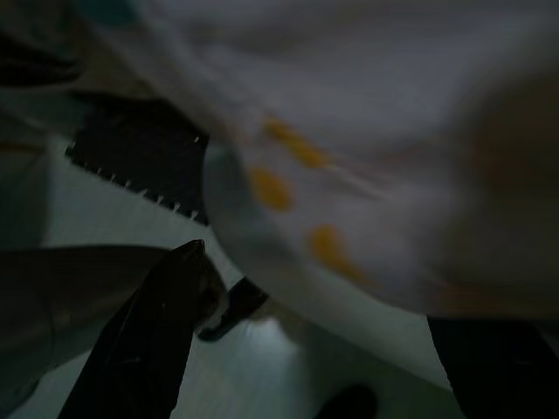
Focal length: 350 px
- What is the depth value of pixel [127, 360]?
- The depth is 6.9 cm.
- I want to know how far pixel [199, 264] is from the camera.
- It's roughly 11.1 cm from the lens.
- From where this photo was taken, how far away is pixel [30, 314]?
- It's 23.0 cm away.
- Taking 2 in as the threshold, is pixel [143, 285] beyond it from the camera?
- Yes
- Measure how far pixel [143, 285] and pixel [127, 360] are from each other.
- Just about 2.1 cm.
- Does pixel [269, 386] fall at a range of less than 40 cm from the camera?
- No
